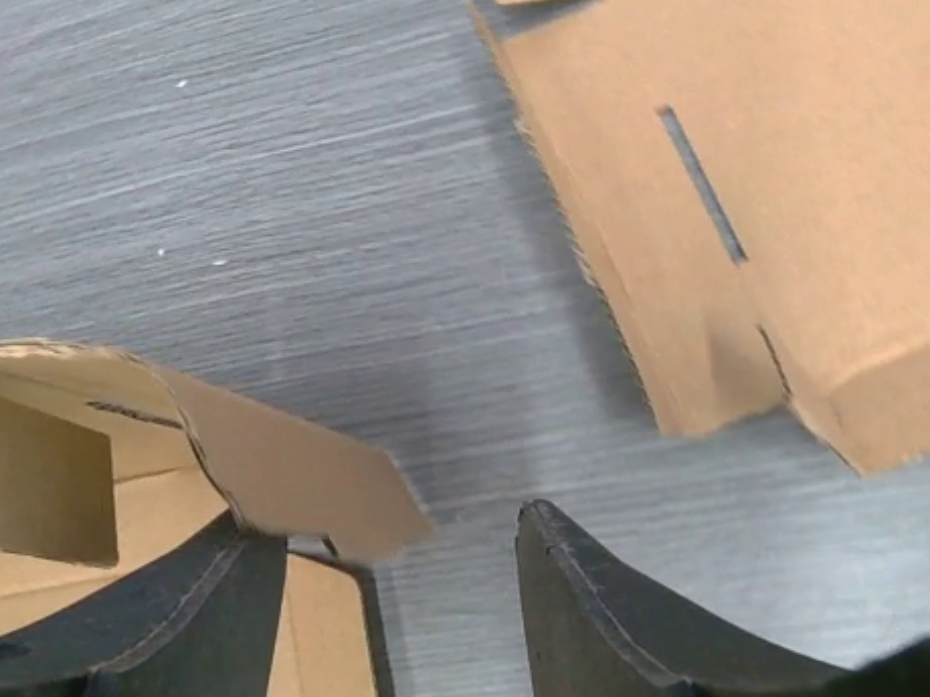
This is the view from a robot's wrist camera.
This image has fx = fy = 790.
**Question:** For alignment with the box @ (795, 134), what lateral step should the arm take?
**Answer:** For the fingers to line up with the box @ (795, 134), the hand should shift 108 millimeters to the right.

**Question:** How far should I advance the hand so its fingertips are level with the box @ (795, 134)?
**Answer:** For the fingertips to be even with the box @ (795, 134), the arm must advance 118 millimeters.

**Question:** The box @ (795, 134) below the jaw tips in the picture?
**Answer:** No.

